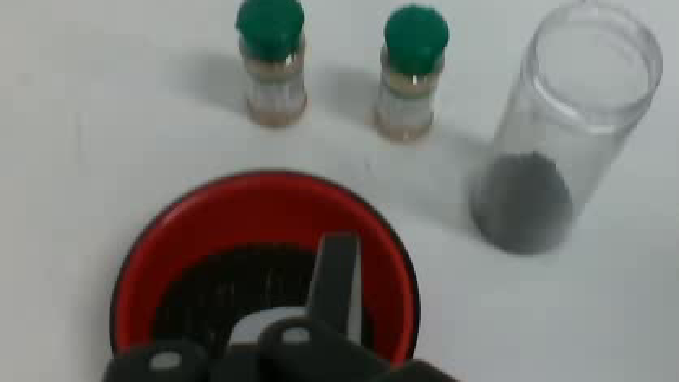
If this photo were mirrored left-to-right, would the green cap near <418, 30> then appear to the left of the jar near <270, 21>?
yes
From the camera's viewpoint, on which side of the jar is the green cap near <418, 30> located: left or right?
right
